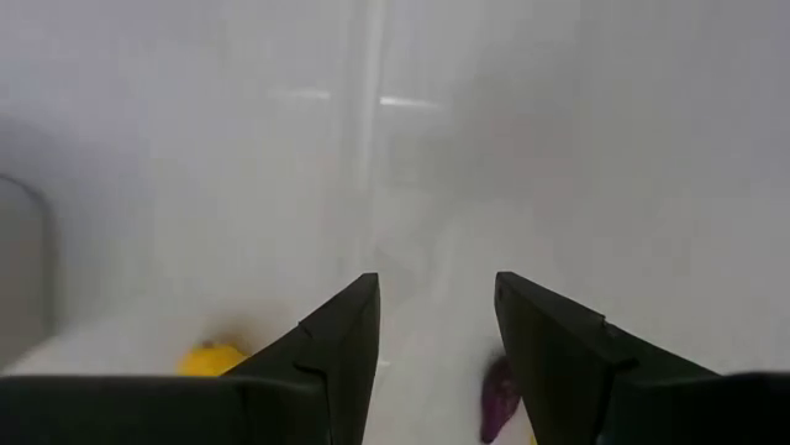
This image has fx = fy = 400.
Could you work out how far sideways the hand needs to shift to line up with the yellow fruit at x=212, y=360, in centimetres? Roughly 12.0 centimetres to the left.
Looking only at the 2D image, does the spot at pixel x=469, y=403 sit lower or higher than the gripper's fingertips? The spot at pixel x=469, y=403 is lower in the 2D image.
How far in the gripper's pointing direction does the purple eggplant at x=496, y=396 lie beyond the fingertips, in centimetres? Approximately 7.4 centimetres.
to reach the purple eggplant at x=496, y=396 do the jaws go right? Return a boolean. True
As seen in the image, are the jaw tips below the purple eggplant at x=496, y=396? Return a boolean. False.
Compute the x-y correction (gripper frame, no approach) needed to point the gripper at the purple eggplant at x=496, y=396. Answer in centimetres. Go 4.3 centimetres to the right and 10.4 centimetres down.
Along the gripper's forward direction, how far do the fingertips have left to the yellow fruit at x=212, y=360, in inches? Roughly 3.8 inches.
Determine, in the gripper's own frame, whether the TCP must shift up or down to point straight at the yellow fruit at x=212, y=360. To aim directly at the yellow fruit at x=212, y=360, the end effector must shift, in its own frame, down.
